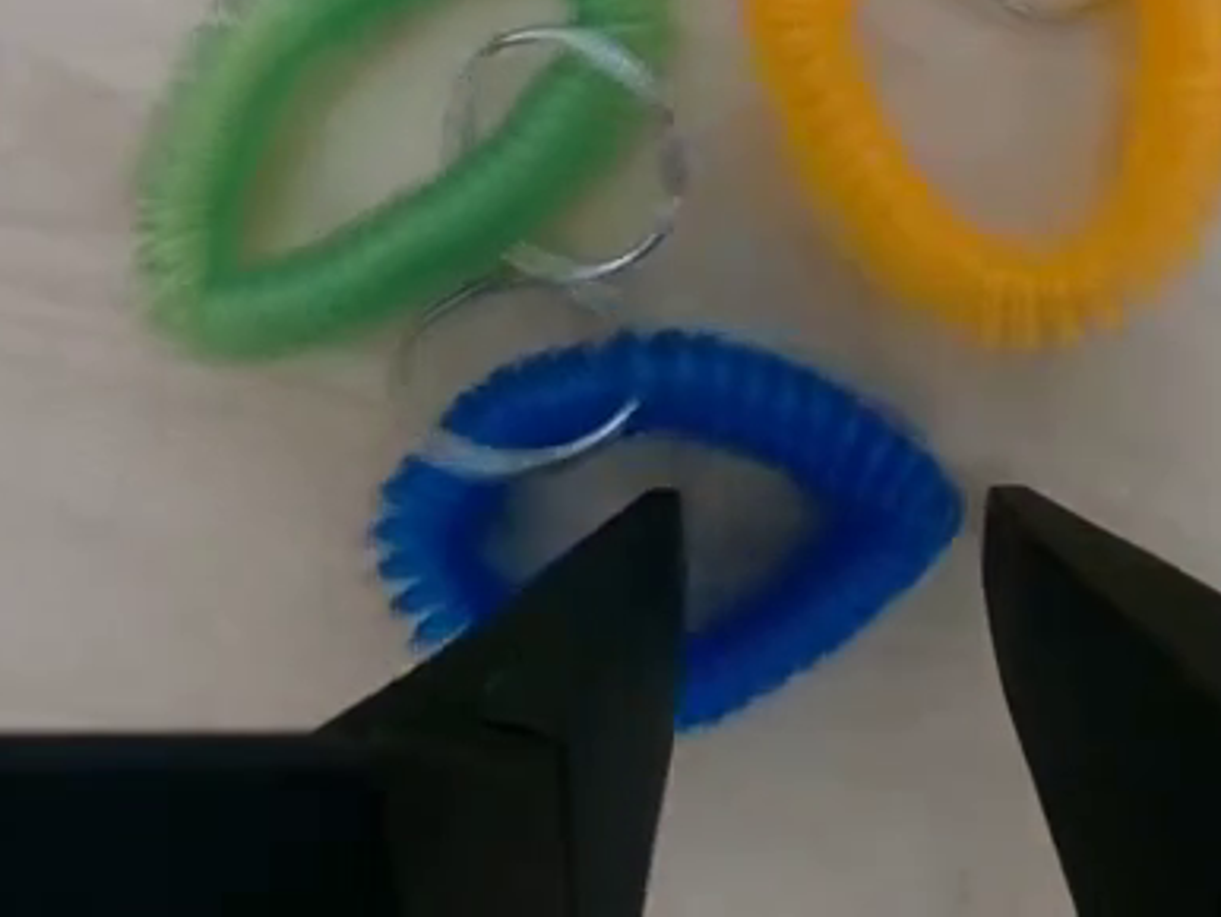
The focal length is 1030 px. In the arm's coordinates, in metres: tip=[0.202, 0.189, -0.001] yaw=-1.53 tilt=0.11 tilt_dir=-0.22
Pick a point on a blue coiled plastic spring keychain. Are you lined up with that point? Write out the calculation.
Blue coiled plastic spring keychain: at (706, 390)
Where the gripper would land: (828, 527)
Error right in the picture ≈ -0.013 m
Error up in the picture ≈ 0.017 m
Picture right, in the arm's axes = (cos(yaw), sin(yaw)) = (cos(-1.53), sin(-1.53)) = (0.041, -0.999)
Picture up, in the arm's axes = (-sin(yaw), cos(yaw)) = (0.999, 0.041)
Move = error right × picture right + error up × picture up = -0.013 × (0.041, -0.999) + 0.017 × (0.999, 0.041) = (0.016, 0.014) m
New position = tip + move = (0.202, 0.189) + (0.016, 0.014) = (0.218, 0.203) m
Length of the move = √(0.016² + 0.014²) = 0.021 m
Lined up (within 0.02 m)? 0.021 ≥ 0.02, so no
